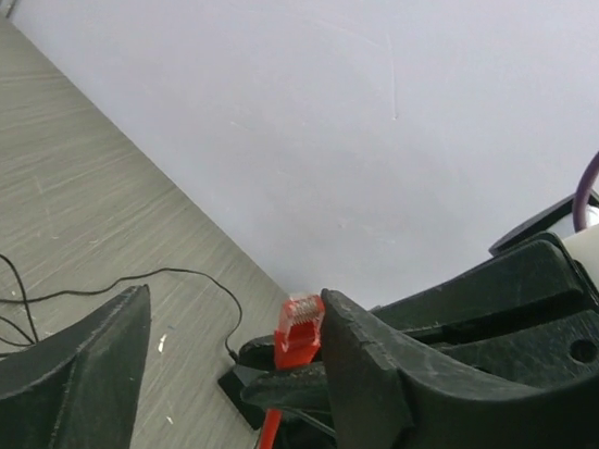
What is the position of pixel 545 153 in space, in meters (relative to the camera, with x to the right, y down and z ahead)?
(0.327, -0.094, 0.679)

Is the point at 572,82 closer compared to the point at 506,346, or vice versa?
the point at 506,346

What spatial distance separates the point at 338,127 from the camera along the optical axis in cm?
71.3

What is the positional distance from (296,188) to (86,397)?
0.678 meters

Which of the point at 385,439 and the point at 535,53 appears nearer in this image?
the point at 385,439

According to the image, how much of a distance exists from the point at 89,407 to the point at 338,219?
0.682 m

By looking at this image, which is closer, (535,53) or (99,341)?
(99,341)

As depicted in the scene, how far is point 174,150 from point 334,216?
0.284 metres

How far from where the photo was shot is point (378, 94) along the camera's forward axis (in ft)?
2.261

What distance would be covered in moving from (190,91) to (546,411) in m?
0.750

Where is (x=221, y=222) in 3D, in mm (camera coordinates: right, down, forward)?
(-135, -3, 791)

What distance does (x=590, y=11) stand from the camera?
24.37 inches

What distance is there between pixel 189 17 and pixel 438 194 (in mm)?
453

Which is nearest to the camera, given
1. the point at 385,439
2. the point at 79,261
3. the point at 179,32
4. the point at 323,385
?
the point at 385,439

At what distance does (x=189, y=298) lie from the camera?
1.945ft

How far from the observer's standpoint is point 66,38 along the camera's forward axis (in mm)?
738

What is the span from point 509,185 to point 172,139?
1.683 ft

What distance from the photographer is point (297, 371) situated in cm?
16.3

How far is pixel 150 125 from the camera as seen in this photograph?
0.761 metres

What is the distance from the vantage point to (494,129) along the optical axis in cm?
67.9

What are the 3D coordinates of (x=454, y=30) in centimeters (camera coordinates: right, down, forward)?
(19.9, -25.2, 64.9)

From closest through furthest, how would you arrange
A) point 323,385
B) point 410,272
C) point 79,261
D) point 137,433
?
point 323,385
point 137,433
point 79,261
point 410,272

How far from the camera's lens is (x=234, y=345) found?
1.951ft
